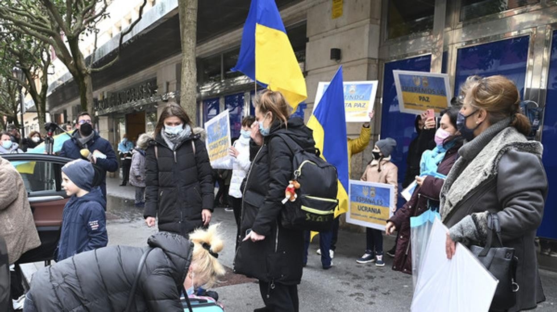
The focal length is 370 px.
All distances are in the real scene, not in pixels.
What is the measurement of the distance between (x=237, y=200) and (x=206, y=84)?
7.68 meters

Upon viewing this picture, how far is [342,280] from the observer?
4.17 meters

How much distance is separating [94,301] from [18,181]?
1.86m

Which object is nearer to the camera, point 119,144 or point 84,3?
point 84,3

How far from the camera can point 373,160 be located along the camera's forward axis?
15.5 ft

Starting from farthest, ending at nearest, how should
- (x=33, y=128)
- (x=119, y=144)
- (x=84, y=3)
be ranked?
(x=33, y=128)
(x=119, y=144)
(x=84, y=3)

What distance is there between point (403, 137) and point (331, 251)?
246cm

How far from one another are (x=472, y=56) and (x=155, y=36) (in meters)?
8.71

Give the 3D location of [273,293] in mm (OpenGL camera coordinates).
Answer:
(-33, -969, -2619)

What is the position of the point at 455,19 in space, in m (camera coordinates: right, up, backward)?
(2.60, 2.00, -5.47)

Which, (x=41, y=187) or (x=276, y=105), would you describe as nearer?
(x=276, y=105)

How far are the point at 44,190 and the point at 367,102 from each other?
3.93 m

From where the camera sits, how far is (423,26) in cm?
600

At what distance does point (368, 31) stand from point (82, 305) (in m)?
5.85

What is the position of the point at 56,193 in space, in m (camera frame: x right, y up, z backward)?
(-2.39, -0.41, -4.01)

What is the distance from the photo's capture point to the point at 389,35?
253 inches

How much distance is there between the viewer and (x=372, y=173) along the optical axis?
4.69 metres

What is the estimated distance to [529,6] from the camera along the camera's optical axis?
4582 mm

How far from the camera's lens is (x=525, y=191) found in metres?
1.64

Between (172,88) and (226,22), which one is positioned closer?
(226,22)

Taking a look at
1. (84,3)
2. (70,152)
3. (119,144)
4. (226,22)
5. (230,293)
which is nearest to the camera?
(230,293)

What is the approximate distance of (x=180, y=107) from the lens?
3367 millimetres

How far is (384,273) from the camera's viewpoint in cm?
441
